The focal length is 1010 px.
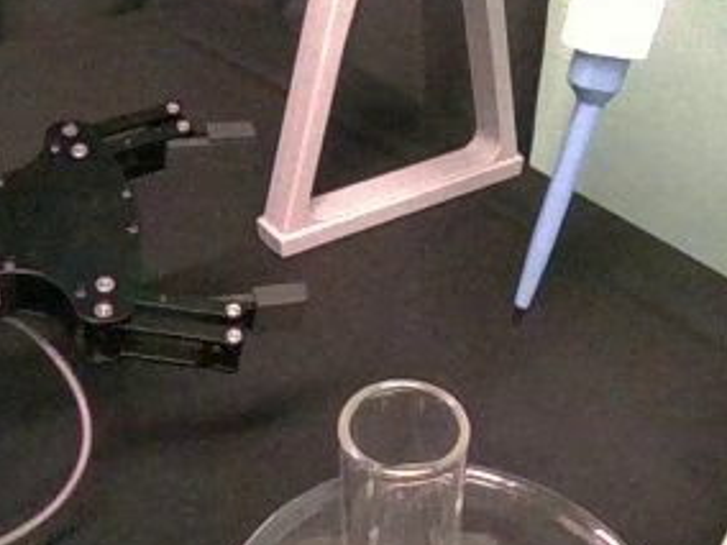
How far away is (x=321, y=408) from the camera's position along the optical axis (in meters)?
0.435

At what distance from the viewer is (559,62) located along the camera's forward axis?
915 millimetres

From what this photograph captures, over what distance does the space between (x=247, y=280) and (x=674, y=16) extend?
0.503 m

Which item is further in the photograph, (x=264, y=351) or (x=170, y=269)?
(x=170, y=269)

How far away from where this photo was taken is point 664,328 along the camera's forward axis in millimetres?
489

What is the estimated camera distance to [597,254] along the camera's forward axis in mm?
538

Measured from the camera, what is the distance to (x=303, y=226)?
528 millimetres

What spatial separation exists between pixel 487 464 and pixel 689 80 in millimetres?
541

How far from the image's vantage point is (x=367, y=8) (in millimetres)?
879

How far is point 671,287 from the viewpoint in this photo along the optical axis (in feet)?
1.693

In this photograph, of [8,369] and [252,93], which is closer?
[8,369]

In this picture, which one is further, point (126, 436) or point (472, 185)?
point (472, 185)

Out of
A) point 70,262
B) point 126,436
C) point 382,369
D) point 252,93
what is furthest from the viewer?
point 252,93

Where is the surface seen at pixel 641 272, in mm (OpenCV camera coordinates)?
(143, 0, 525)

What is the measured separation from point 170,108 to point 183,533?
0.160 m

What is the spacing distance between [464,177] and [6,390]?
0.281m

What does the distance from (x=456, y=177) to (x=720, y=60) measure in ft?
1.150

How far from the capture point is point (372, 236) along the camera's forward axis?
1.787 ft

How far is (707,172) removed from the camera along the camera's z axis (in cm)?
86.9

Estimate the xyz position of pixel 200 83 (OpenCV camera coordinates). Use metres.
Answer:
(-0.113, -0.132, 0.695)

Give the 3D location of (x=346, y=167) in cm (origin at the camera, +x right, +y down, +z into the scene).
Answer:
(-1.0, -6.3, 60.4)

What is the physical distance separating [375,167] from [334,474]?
24.8 centimetres

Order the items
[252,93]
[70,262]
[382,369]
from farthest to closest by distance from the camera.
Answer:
[252,93]
[382,369]
[70,262]
